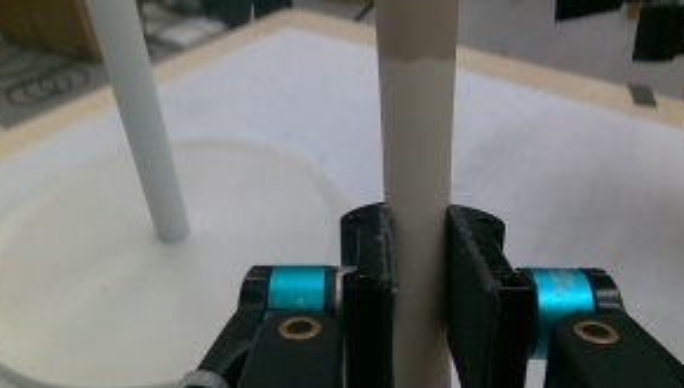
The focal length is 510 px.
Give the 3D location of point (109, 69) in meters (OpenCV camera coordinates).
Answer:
(-0.103, -0.055, 0.236)

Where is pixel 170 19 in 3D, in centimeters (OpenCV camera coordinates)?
(-76.8, -78.0, 238.8)

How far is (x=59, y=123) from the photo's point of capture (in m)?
0.426

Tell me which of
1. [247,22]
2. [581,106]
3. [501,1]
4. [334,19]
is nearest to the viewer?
[581,106]

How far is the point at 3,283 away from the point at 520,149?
1.134ft

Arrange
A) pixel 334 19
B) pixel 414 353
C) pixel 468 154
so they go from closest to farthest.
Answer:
1. pixel 414 353
2. pixel 468 154
3. pixel 334 19

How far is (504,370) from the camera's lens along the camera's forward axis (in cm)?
6.8

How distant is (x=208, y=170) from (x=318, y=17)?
1.130 ft

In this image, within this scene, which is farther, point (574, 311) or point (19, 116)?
point (19, 116)

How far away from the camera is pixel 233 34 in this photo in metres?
0.583

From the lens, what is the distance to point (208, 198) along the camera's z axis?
0.327 metres

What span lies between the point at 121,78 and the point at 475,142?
10.27 inches

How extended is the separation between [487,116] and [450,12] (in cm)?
36.4

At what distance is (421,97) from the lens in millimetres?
87

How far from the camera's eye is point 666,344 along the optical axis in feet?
0.804

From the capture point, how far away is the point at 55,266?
0.914 feet

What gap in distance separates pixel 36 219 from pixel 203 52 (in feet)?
0.918

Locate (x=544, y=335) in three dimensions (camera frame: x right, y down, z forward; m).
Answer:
(0.028, 0.020, 0.069)

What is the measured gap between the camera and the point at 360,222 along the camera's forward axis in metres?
0.088

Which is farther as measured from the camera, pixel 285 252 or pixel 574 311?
pixel 285 252

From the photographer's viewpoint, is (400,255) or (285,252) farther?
(285,252)

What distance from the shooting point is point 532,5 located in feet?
9.042

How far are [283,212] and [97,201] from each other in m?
0.116
